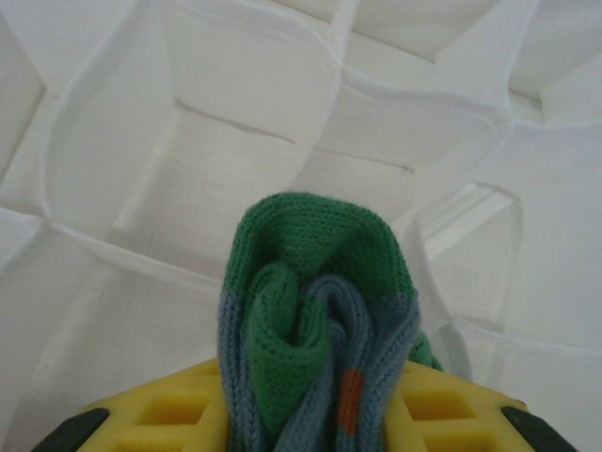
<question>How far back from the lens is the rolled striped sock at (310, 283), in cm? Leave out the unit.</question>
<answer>7.4</answer>
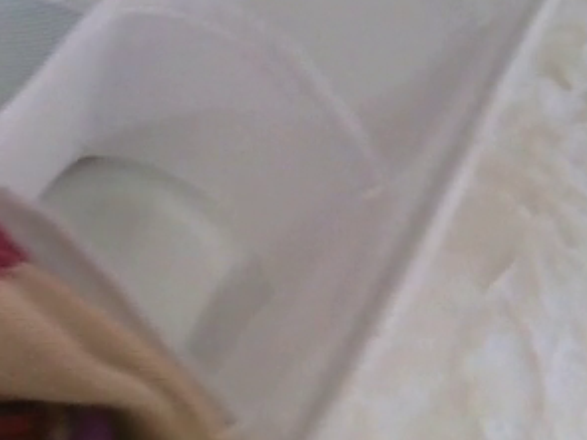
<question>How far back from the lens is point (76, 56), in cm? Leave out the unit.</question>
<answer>16.1</answer>
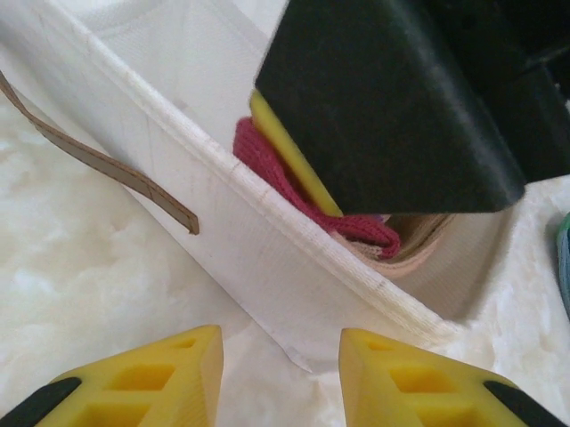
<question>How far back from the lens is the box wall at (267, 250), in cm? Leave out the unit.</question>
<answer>9.9</answer>
